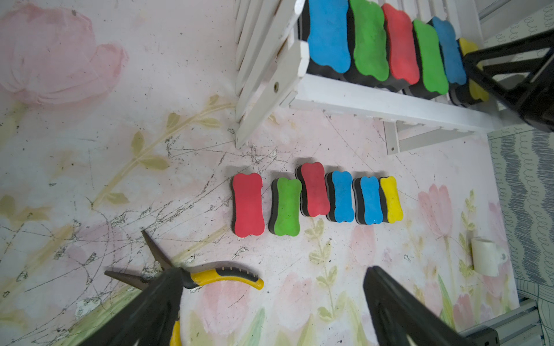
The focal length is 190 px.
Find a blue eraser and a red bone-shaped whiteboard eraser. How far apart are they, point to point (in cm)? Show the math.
Blue eraser: pixel (454, 71), depth ≈ 20.1 cm
Red bone-shaped whiteboard eraser: pixel (249, 224), depth ≈ 23.3 cm
Offset in the image plane ≈ 26.8 cm
Depth offset = 23.3 - 20.1 = 3.2 cm
Total distance = √(offset in the image plane² + depth offset²) = √(26.8² + 3.2²) = 27.0 cm
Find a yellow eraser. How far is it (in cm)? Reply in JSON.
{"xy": [395, 214], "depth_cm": 32.2}
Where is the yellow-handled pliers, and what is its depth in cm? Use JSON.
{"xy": [226, 273], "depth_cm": 22.1}
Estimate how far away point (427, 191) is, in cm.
39.2
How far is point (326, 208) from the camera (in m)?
0.278
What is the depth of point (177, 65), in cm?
24.9
